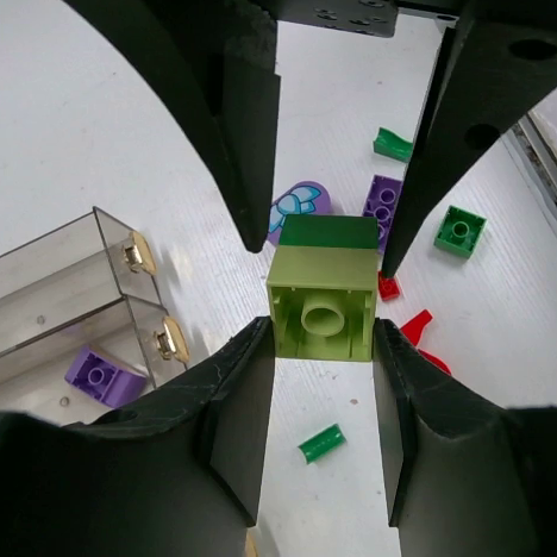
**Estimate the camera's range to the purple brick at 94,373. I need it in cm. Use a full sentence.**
The estimated depth of the purple brick at 94,373 from the camera is 38.1 cm.

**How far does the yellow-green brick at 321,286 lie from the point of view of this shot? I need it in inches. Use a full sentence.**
The yellow-green brick at 321,286 lies at roughly 5.2 in from the camera.

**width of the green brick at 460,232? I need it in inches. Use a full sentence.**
Width-wise, the green brick at 460,232 comes in at 1.3 in.

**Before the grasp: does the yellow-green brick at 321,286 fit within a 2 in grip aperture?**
Yep.

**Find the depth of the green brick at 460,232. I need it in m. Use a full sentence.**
The green brick at 460,232 has a depth from the camera of 0.383 m.

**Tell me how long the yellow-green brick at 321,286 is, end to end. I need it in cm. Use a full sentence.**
The physical length of the yellow-green brick at 321,286 comes to roughly 4.8 cm.

